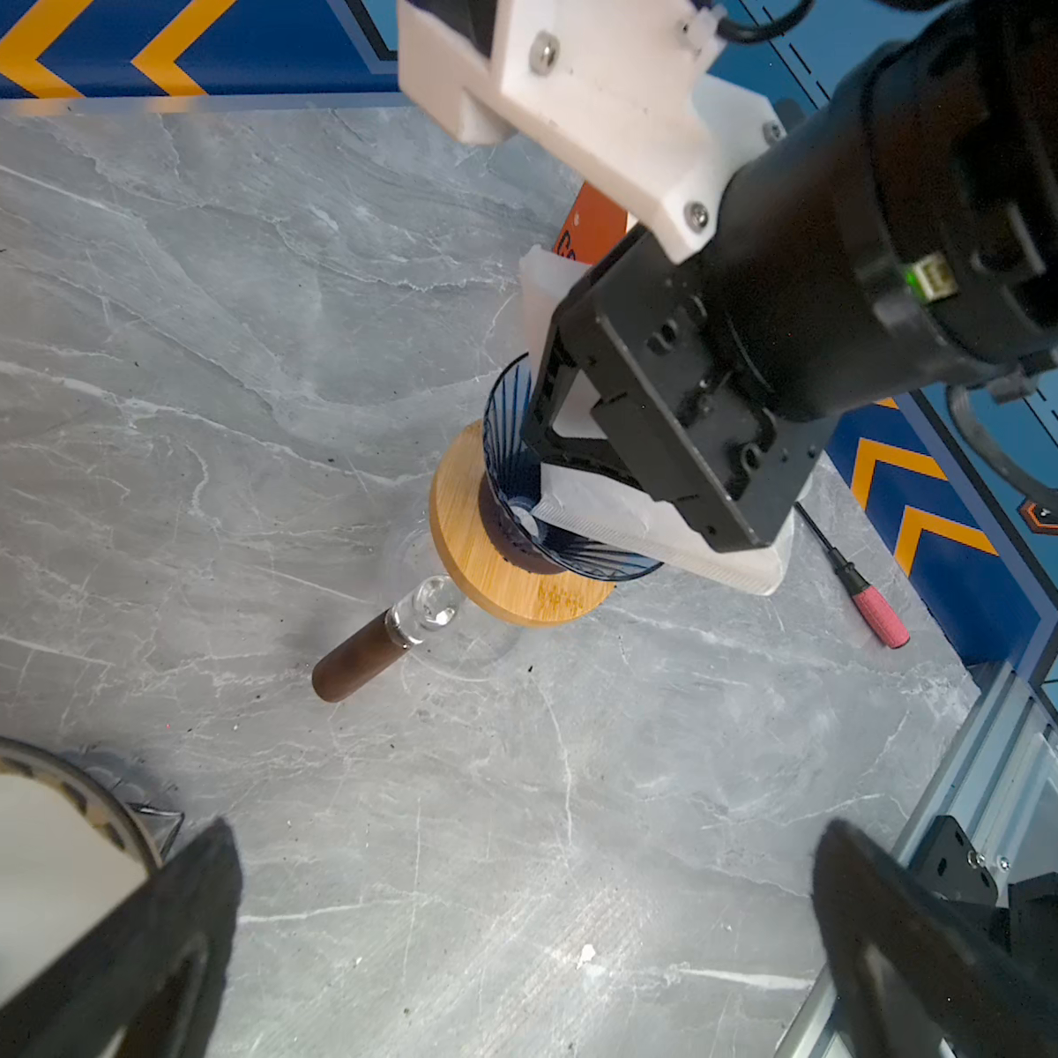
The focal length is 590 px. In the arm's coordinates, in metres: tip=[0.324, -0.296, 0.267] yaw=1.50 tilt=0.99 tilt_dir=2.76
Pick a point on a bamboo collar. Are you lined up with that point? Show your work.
Bamboo collar: at (485, 567)
Spot straight below the gripper: (311, 842)
Gap right in the picture ≈ 0.040 m
Gap up in the picture ≈ 0.100 m
Picture right, in the arm's axes = (cos(yaw), sin(yaw)) = (cos(1.50), sin(1.50)) = (0.071, 0.997)
Picture up, in the arm's axes = (-sin(yaw), cos(yaw)) = (-0.997, 0.071)
Move = gap right × picture right + gap up × picture up = 0.040 × (0.071, 0.997) + 0.100 × (-0.997, 0.071) = (-0.097, 0.047) m
Goal = tip + move = (0.324, -0.296) + (-0.097, 0.047) = (0.227, -0.249) m
Length of the move = √((-0.097)² + 0.047²) = 0.108 m
Lined up (within 0.02 m)? 0.108 ≥ 0.02, so no
